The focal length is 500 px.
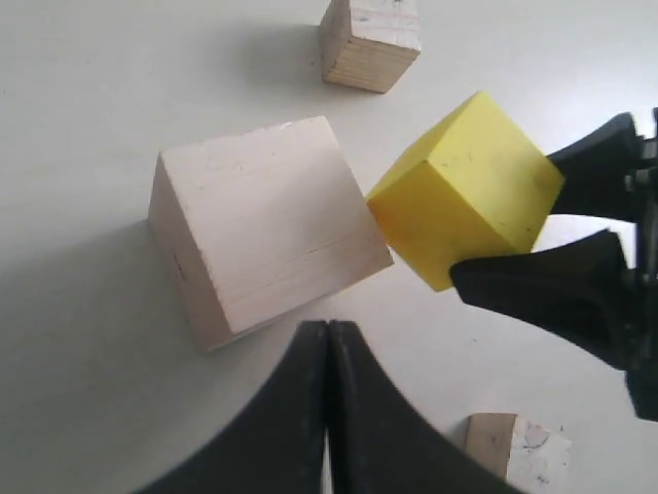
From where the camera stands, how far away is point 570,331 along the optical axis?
0.610ft

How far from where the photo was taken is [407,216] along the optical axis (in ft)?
0.722

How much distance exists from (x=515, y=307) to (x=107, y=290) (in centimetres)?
19.0

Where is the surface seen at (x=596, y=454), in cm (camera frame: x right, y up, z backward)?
(17.4, -14.8, -33.0)

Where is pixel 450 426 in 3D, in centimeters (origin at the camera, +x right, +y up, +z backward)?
(7.2, -11.8, -29.8)

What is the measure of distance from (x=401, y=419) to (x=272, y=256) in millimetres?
134

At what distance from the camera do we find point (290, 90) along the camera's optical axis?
0.336 metres

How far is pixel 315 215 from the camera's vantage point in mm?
220

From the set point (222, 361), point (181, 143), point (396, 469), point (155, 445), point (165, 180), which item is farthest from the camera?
point (181, 143)

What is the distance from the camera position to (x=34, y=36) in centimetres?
28.3

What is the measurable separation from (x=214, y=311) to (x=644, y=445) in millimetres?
318

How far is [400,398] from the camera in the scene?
8.4 cm

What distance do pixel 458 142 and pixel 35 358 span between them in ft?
0.685

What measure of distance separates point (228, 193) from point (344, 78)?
17.1 cm

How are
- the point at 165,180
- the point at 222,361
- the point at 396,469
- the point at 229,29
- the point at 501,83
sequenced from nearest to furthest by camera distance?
the point at 396,469 < the point at 165,180 < the point at 222,361 < the point at 229,29 < the point at 501,83

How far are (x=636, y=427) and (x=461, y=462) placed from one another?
361 mm

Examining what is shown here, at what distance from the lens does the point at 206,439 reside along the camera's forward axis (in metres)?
0.248

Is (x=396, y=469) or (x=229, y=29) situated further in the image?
(x=229, y=29)

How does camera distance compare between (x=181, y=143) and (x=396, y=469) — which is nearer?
(x=396, y=469)

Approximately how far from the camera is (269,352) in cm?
27.3

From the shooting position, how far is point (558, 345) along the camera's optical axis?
347 mm

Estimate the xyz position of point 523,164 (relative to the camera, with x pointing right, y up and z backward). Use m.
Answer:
(0.081, 0.025, -0.210)

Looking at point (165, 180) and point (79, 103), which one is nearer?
point (165, 180)
